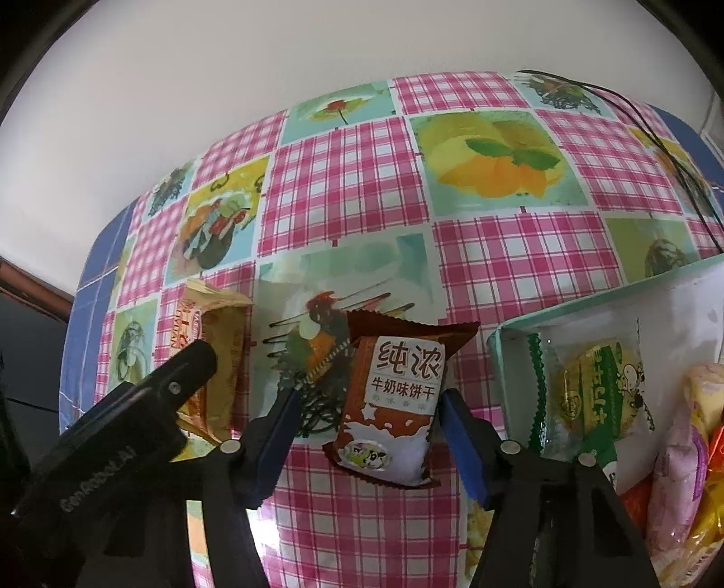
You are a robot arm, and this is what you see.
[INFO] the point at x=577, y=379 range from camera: 9.5 centimetres
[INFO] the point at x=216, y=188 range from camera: 23.3 centimetres
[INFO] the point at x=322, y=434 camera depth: 14.1 centimetres
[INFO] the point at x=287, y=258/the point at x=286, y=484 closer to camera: The point at x=286, y=484
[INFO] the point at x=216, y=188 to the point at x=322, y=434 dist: 25.3 centimetres
